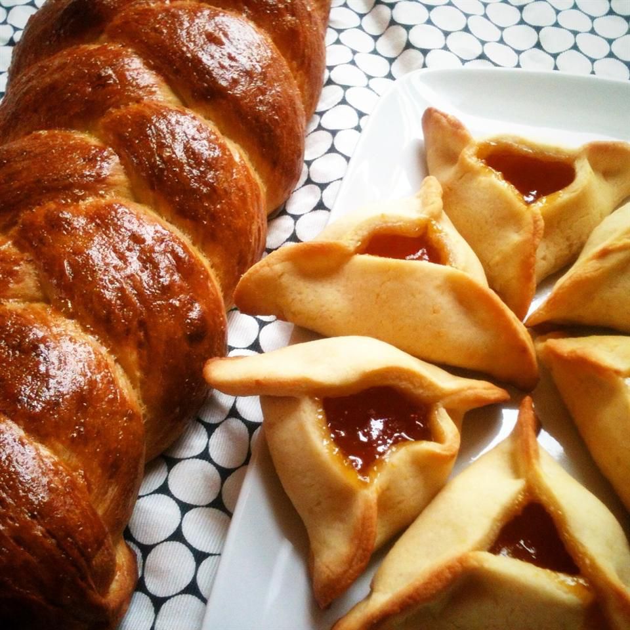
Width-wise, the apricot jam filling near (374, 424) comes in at 2.4 cm.
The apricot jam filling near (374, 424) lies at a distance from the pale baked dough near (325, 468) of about 1.6 cm.
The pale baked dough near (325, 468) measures 5.5 cm across.
